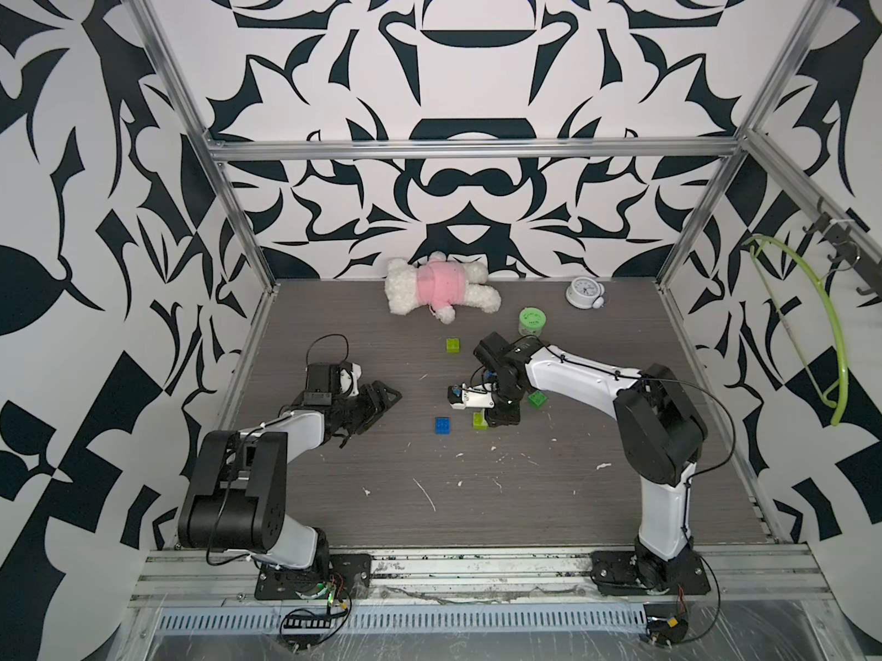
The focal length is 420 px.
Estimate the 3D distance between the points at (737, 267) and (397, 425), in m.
0.86
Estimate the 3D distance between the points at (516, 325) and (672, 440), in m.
0.61
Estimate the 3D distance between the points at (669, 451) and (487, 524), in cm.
43.1
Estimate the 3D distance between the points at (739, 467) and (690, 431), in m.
0.54
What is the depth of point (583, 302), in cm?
115.0
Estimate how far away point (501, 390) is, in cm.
79.7
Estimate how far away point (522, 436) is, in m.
0.93
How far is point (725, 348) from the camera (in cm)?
101.0
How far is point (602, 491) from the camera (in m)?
0.85
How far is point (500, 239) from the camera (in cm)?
117.3
